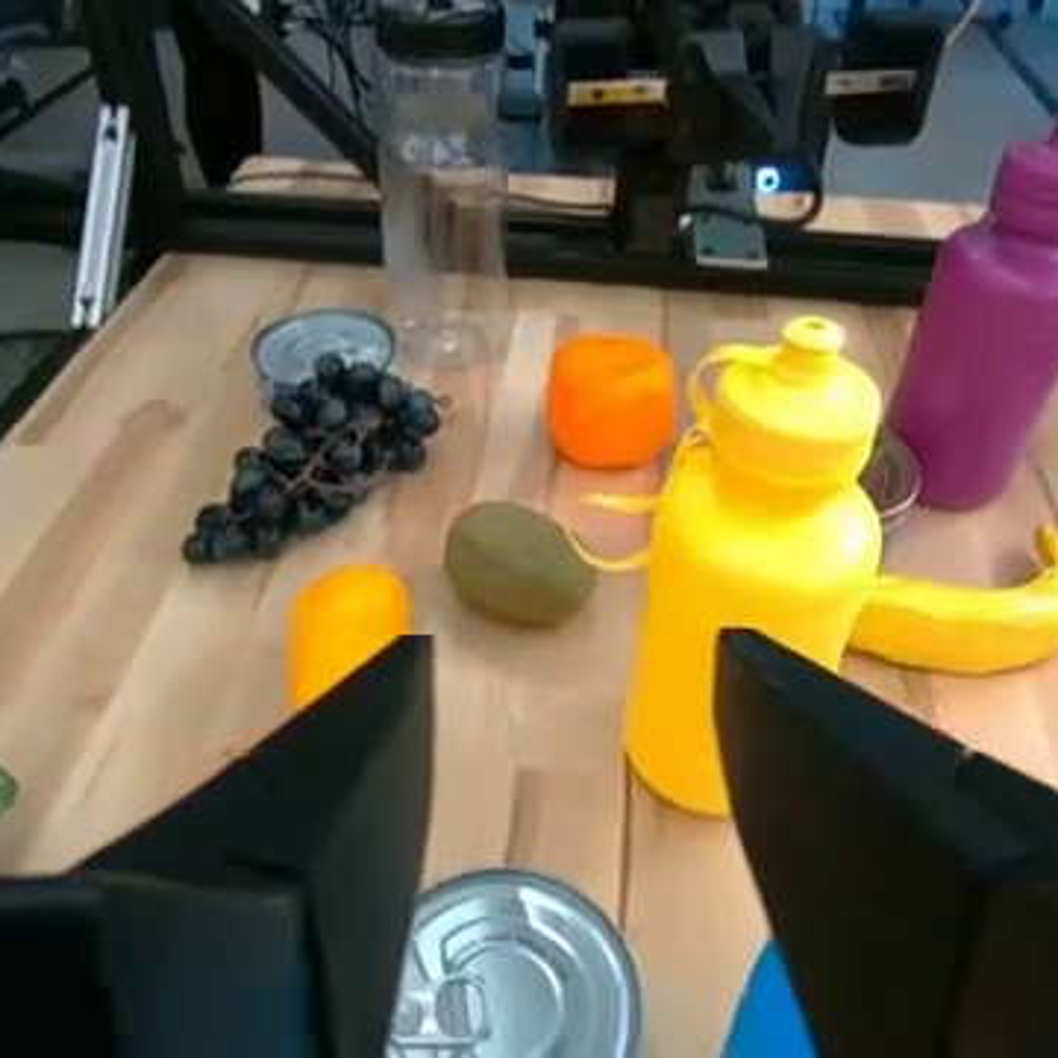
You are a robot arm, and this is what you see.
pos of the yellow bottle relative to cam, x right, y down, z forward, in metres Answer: [0.079, 0.001, 0.288]
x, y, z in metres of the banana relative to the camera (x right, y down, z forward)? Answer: [0.197, 0.047, 0.408]
